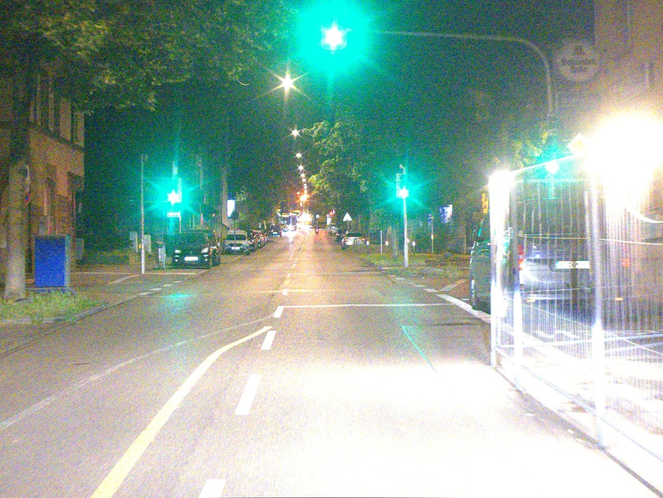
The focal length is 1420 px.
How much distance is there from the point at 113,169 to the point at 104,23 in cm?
4242

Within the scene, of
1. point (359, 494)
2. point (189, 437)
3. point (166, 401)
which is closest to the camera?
point (359, 494)

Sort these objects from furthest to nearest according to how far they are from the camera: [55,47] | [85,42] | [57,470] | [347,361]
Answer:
[55,47] → [85,42] → [347,361] → [57,470]

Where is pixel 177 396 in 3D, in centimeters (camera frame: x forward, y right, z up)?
(1300, -141, -134)

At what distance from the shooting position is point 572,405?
12168mm

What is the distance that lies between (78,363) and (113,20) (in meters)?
9.54

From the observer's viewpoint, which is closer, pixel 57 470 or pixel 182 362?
pixel 57 470

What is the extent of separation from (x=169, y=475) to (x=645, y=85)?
21452mm

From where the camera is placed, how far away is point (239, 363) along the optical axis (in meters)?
16.0

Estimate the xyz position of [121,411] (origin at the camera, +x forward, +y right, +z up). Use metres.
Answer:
(12.05, -1.78, -1.37)

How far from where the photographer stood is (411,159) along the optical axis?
56888 mm

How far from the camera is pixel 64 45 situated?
22.3m

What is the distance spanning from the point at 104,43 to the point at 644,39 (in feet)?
41.7

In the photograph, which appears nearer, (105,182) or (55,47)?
(55,47)

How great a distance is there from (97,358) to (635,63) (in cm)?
1665

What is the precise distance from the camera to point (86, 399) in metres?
13.1

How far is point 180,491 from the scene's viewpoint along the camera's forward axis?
8171 millimetres

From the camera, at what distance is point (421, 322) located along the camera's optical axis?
22407 millimetres

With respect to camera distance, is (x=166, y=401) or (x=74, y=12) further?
(x=74, y=12)

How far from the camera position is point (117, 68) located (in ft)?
78.5

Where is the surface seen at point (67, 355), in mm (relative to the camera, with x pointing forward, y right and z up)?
(18124, -3377, -1346)

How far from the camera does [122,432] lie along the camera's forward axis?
10.8 meters

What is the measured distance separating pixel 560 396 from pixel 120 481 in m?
5.38
